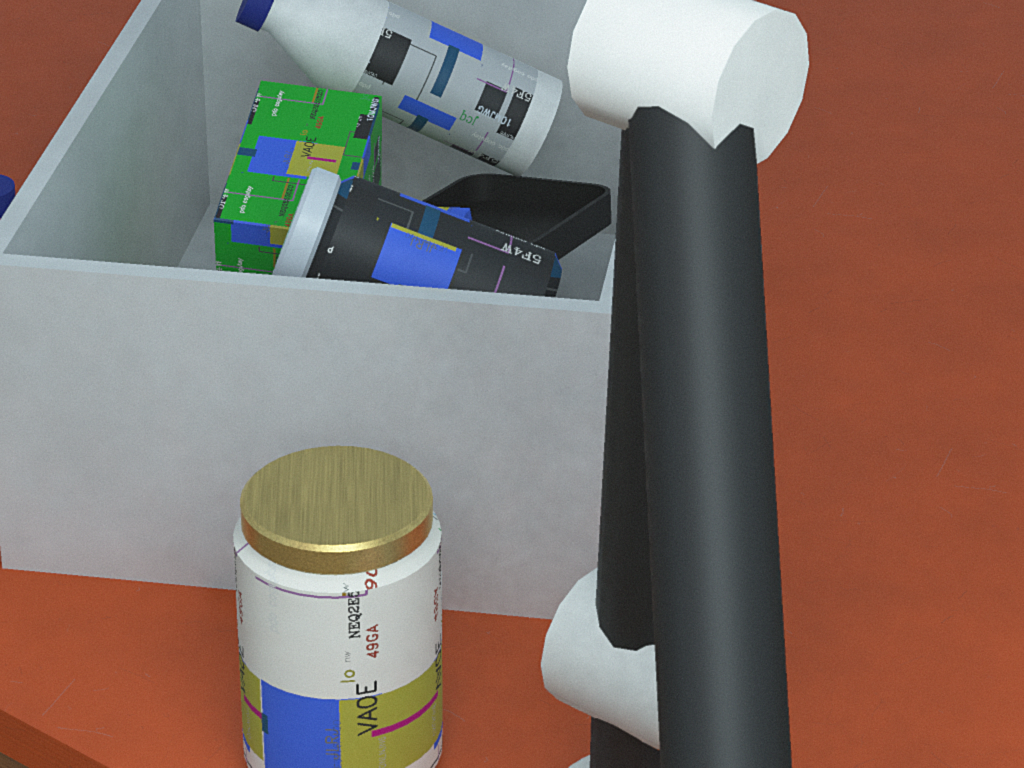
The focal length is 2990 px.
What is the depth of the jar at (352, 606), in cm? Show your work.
Actual span ≈ 8.7 cm
Edges: (237, 607), (441, 606)
Span in pixels = √((441 − 237)² + (607 − 606)²) = 204 px
Distance = focal length × actual span ÷ span in pixels = 2990 × 8.7 ÷ 204 = 127.5 cm
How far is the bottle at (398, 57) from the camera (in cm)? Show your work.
Actual span ≈ 4.9 cm
Edges: (382, 95), (418, 15)
Span in pixels = √((418 − 382)² + (95 − 15)²) = 88 px
Distance = focal length × actual span ÷ span in pixels = 2990 × 4.9 ÷ 88 = 166.5 cm
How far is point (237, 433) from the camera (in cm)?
140.1
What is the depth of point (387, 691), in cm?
127.1
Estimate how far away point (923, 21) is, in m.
2.036
